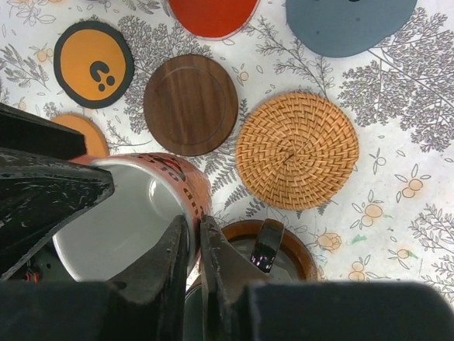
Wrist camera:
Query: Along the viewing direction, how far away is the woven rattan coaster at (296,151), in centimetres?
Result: About 28 centimetres from the camera.
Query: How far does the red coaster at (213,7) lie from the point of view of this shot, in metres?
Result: Maybe 0.28 metres.
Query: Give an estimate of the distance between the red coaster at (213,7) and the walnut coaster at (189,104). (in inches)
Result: 3 inches
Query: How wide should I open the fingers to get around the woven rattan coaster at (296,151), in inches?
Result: It measures about 4 inches.
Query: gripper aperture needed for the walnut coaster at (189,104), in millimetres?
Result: That'd be about 90 millimetres.
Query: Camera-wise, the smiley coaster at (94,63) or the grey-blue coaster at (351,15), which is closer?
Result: Pretty sure it's the grey-blue coaster.
